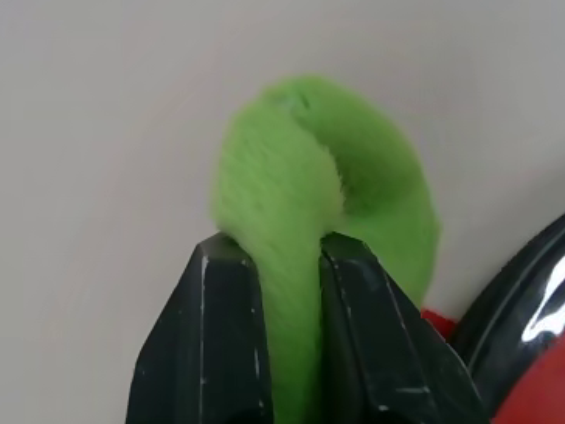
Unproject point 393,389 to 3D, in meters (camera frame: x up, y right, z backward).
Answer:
(-0.018, 0.011, -0.065)

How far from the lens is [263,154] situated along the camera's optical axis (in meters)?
0.09

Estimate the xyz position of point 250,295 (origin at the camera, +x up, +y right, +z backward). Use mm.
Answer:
(-10, -4, -71)

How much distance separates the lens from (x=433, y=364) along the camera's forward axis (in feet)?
0.22

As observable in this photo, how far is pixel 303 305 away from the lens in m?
0.08

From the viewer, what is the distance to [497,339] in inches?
5.48

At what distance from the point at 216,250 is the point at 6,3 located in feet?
1.10

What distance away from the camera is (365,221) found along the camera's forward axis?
0.11 meters

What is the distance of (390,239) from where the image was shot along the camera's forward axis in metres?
0.11

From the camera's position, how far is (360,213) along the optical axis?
0.356 feet

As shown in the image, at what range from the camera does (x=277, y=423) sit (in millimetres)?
73

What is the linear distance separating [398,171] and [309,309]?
4.1 centimetres

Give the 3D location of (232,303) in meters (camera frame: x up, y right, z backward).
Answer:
(-0.010, -0.006, -0.069)

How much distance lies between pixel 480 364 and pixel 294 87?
7.8 centimetres

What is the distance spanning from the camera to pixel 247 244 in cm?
8.0
